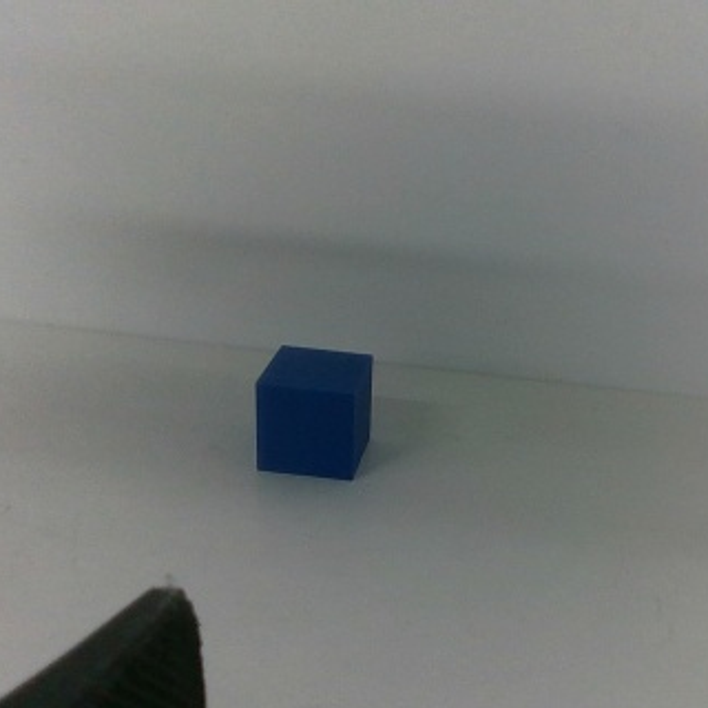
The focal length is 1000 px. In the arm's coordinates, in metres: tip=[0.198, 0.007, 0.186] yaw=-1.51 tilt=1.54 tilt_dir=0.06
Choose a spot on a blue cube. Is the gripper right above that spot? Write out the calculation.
Blue cube: at (310, 414)
Where the gripper would land: below the picture
Offset right in the picture ≈ -0.071 m
Offset up in the picture ≈ 0.362 m
Picture right, in the arm's axes = (cos(yaw), sin(yaw)) = (cos(-1.51), sin(-1.51)) = (0.061, -0.998)
Picture up, in the arm's axes = (-sin(yaw), cos(yaw)) = (0.998, 0.061)
Move = offset right × picture right + offset up × picture up = -0.071 × (0.061, -0.998) + 0.362 × (0.998, 0.061) = (0.357, 0.093) m
Goal = tip + move = (0.198, 0.007) + (0.357, 0.093) = (0.555, 0.100) m
Distance to move = √(0.357² + 0.093²) = 0.369 m
Lined up (within 0.02 m)? 0.369 ≥ 0.02, so no
